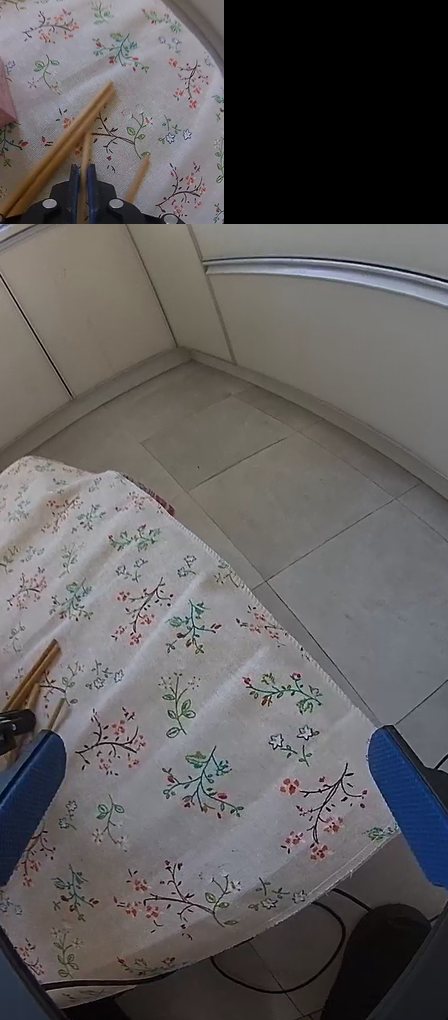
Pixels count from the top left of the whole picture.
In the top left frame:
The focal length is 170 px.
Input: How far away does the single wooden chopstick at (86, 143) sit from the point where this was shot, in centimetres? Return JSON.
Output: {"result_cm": 12.6}
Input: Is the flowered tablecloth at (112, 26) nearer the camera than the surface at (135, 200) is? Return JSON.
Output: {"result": false}
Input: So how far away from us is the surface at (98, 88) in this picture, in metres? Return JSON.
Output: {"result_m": 0.142}
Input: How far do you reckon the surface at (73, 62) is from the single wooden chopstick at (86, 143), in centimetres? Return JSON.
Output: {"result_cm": 7.0}
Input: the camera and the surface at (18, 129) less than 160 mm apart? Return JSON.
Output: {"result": true}
